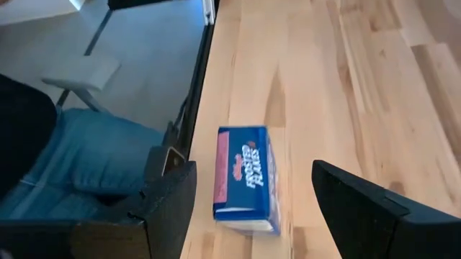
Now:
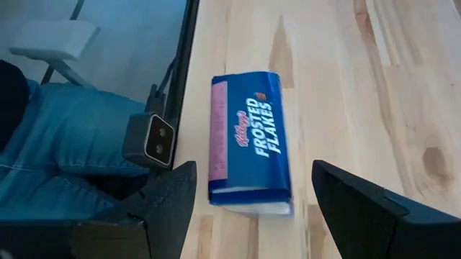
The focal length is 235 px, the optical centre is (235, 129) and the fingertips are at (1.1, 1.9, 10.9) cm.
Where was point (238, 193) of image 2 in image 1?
[234, 212]
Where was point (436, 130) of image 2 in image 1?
[399, 167]
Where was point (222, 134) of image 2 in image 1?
[224, 171]
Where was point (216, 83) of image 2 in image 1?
[221, 133]
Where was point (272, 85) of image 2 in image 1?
[261, 137]
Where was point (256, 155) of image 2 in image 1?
[247, 186]
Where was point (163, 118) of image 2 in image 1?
[177, 149]
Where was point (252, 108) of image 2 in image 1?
[245, 153]
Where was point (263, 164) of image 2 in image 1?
[251, 192]
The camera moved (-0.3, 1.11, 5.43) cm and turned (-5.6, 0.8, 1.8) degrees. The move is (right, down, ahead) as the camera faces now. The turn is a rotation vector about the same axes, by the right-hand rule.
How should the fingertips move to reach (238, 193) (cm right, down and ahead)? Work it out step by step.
Same point in image 1: (234, 212)
Lens distortion: small
With the camera's turn undone = (234, 212) rotated by (5.6, -0.8, -1.8) degrees = (233, 187)
Shift in y = 187 − 193 = -6 px, too small to triangulate
Depth ≈ 10.9 cm
Right of the camera = (x − centre x) × depth / focal length = (238 − 235) × 10.9 / 235 = 0.1 cm
Down from the camera = (y − centre y) × depth / focal length = (193 − 129) × 10.9 / 235 = 3.0 cm
Offset = (right, down, depth) − fingertips = (0.1, 3.0, 10.9) − (1.1, 1.9, 10.9) = (-1.0, 1.1, 0.0) cm
Between the fingers? maybe
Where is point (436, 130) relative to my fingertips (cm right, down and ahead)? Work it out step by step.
Same point in image 1: (399, 167)
Lens distortion: small
With the camera's turn undone = (399, 167) rotated by (5.6, -0.8, -1.8) degrees = (393, 138)
Shift in x = 393 − 436 = -43 px
Pixels from centre = 393 − 235 = 158 px
Depth = (focal length × move right − pixels from centre × move ahead) / shift = (235 × (-0.3) − 158 × 5.43) / (-43) = (-70.5 − 857.94) / (-43) = -928.44 / (-43) = 21.6 cm
Right of the camera ≈ 18.8 cm
Down from the camera ≈ 0.1 cm
Offset = (right, down, depth) − fingertips = (18.8, 0.1, 21.6) − (1.1, 1.9, 10.9) = (17.7, -1.8, 10.7) cm
Between the fingers? no
